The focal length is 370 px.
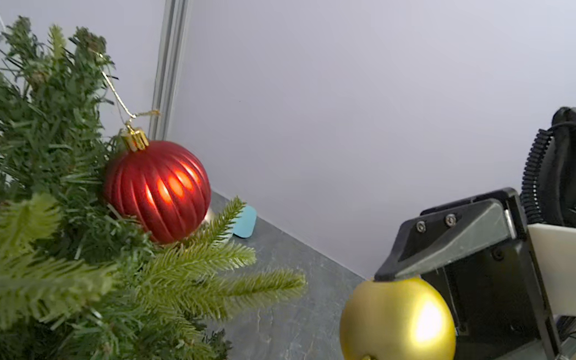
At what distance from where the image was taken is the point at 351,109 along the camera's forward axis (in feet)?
2.49

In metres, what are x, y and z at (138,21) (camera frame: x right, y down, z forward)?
(-0.293, -0.294, 0.802)

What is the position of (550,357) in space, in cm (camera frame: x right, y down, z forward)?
(13.6, 8.6, 17.4)

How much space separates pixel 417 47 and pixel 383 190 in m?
0.27

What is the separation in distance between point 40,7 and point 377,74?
561 millimetres

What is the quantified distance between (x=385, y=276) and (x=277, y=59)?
69.6 cm

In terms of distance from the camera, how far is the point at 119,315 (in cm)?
19.6

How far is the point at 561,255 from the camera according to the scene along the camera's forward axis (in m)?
0.17

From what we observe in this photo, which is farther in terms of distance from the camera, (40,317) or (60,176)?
(60,176)

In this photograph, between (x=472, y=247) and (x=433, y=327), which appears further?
(x=472, y=247)

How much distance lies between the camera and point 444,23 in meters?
0.65

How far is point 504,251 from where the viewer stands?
0.615 ft

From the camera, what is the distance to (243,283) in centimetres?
23.9

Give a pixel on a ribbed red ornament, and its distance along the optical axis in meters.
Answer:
(157, 191), 0.202 meters

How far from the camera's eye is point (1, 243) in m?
0.13

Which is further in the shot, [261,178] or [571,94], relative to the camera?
[261,178]

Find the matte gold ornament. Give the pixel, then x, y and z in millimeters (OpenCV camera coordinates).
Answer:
[396,337], at (46, 62, 147)

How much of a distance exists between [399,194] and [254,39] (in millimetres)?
429

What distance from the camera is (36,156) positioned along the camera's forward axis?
0.21m
